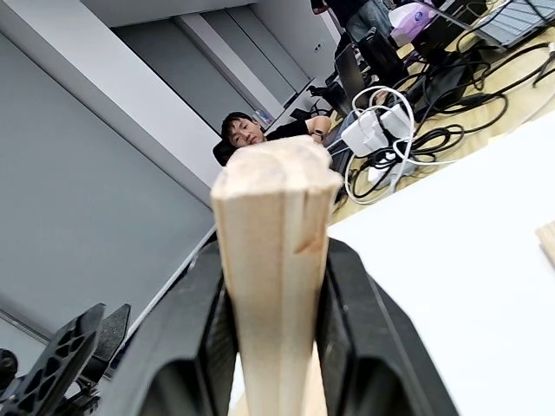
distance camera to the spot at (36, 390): 0.17 m
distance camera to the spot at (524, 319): 0.20 m
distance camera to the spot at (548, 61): 0.39 m
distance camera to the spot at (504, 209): 0.27 m
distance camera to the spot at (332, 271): 0.07 m
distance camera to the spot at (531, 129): 0.32 m
